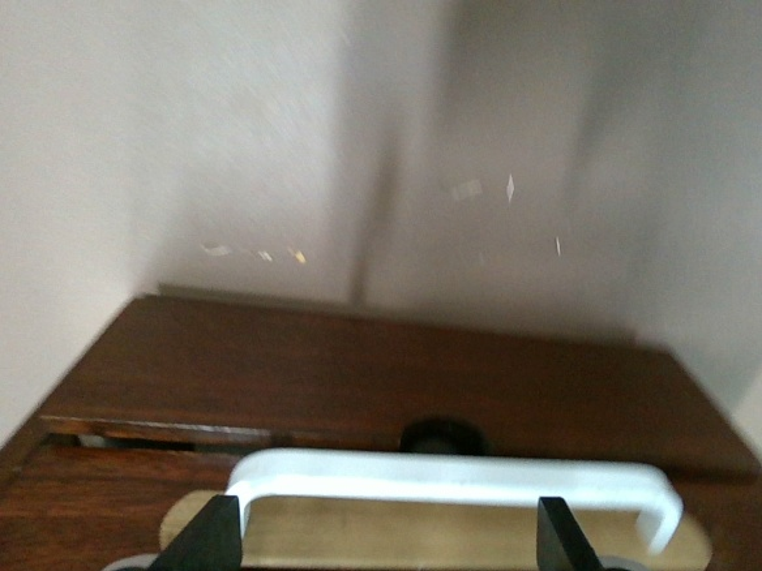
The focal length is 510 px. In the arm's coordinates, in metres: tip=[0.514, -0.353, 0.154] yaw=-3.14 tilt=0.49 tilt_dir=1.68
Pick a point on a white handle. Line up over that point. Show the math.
White handle: pixel (389, 476)
Going straight down, the gripper lands at: (389, 498)
Error right in the image: about 0.000 m
Error up in the image: about 0.007 m
Image right, in the arm's axes = (cos(yaw), sin(yaw)) = (cos(-3.14), sin(-3.14)) = (-1.000, -0.002)
Image up, in the arm's axes = (-sin(yaw), cos(yaw)) = (0.002, -1.000)
Move = error right * image right + error up * image up = 0.000 * (-1.000, -0.002) + 0.007 * (0.002, -1.000) = (0.000, -0.007) m
Target = tip + move = (0.514, -0.353) + (0.000, -0.007) = (0.514, -0.360) m
Length of the move = sqrt(0.000^2 + (-0.007)^2) = 0.007 m
Lined up before moving (within 0.02 m)? 0.007 < 0.02, so yes
